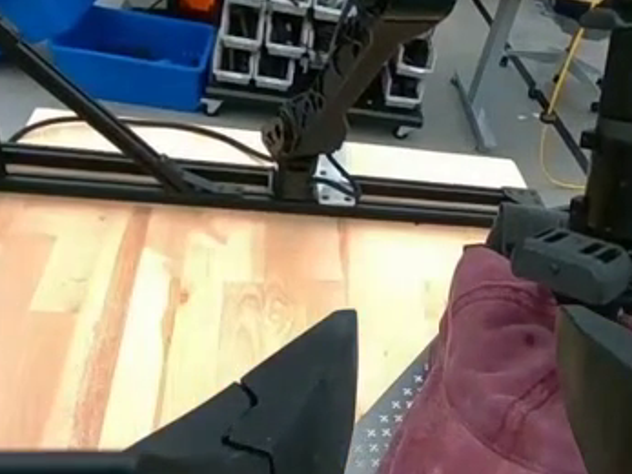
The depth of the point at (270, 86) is 240.3 cm.
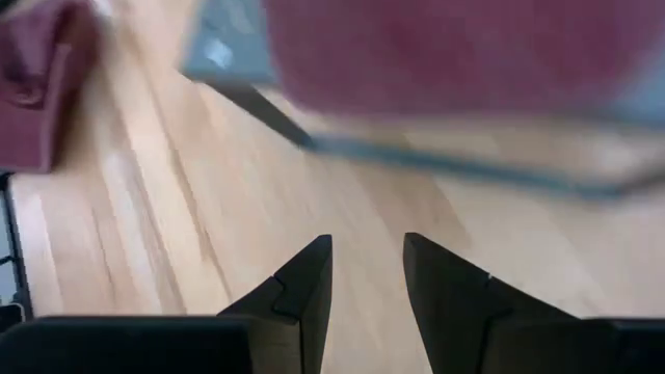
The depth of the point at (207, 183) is 30.8 cm.
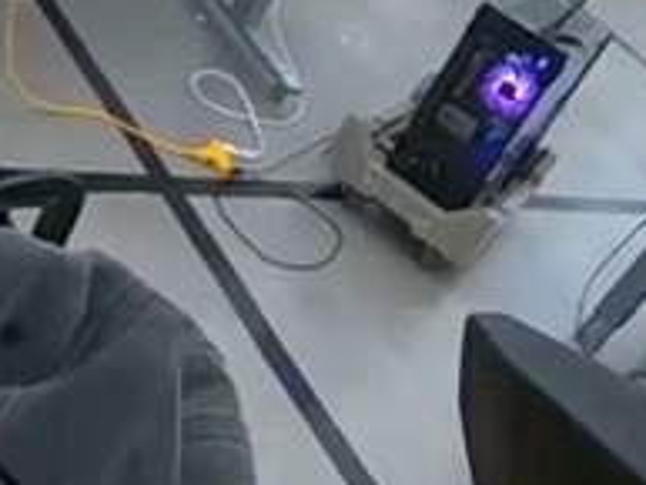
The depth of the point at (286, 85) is 321.3 cm.
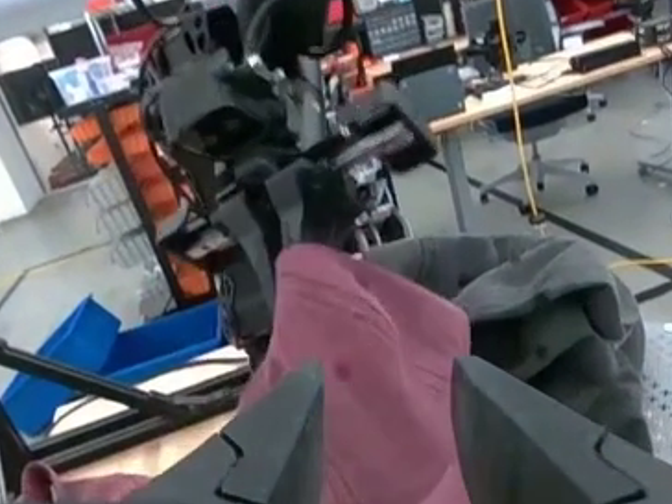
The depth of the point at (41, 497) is 65.8 cm.
